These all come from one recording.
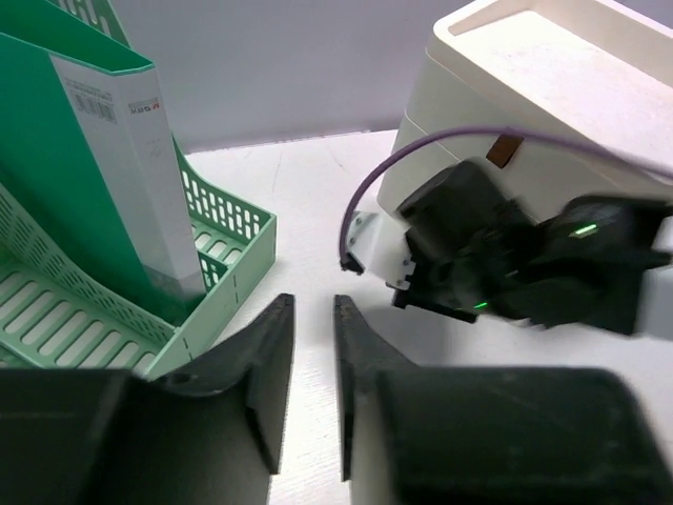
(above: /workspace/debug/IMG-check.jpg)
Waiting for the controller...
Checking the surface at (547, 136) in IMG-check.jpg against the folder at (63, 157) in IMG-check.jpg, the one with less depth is the folder at (63, 157) in IMG-check.jpg.
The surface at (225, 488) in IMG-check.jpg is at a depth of 6.3 cm.
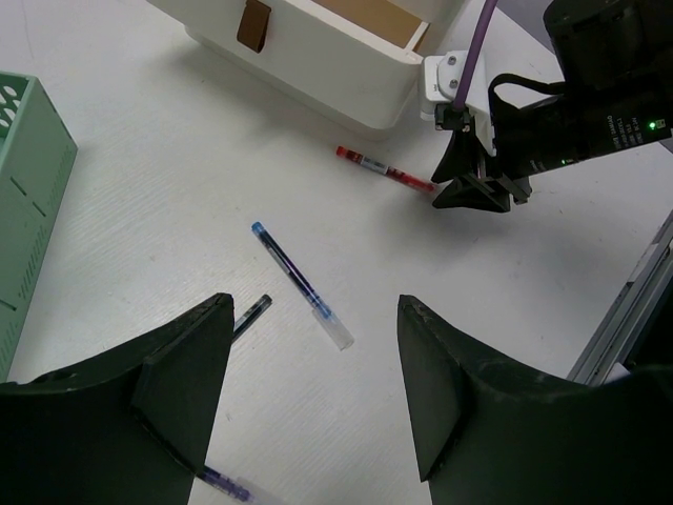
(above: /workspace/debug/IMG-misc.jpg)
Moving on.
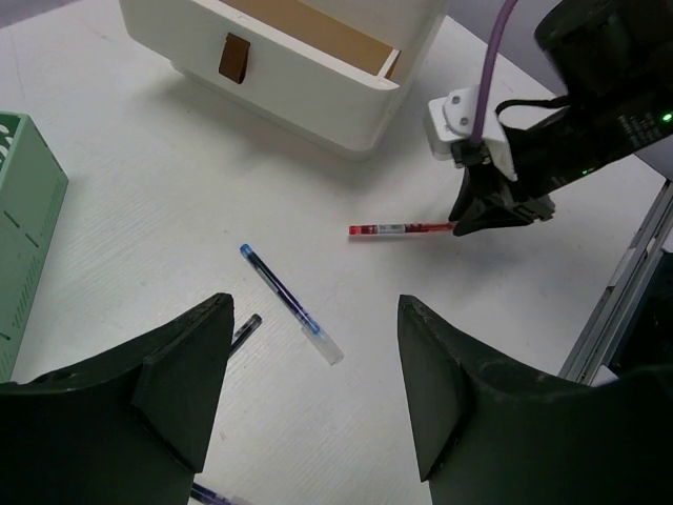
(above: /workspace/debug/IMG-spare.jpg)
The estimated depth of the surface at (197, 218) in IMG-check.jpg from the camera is 53.6 cm.
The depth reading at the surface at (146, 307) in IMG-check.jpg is 44.1 cm.
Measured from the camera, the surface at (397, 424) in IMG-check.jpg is 3.1 cm away.
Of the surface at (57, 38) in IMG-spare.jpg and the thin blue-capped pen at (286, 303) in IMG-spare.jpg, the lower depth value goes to the thin blue-capped pen at (286, 303) in IMG-spare.jpg.
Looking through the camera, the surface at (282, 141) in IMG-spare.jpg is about 47.3 cm away.
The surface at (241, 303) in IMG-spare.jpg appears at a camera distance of 38.3 cm.
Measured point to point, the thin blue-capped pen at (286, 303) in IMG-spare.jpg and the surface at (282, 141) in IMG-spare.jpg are 19.4 cm apart.
